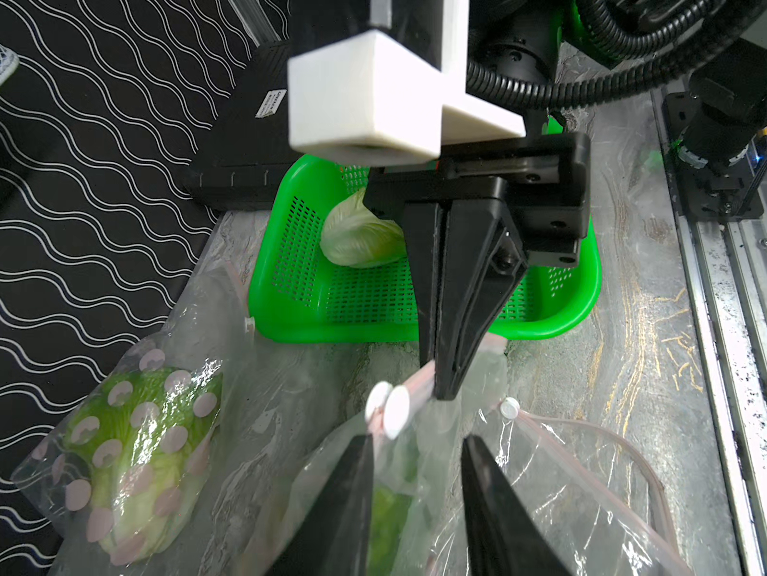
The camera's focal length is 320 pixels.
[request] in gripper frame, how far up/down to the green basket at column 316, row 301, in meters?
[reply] down 0.150 m
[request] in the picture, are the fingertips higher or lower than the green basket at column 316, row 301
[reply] lower
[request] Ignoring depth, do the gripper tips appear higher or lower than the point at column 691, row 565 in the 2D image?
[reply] higher
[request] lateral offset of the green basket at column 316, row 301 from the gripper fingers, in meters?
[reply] left 0.145 m
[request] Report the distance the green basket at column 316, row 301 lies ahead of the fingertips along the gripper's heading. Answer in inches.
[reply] 12.8 in
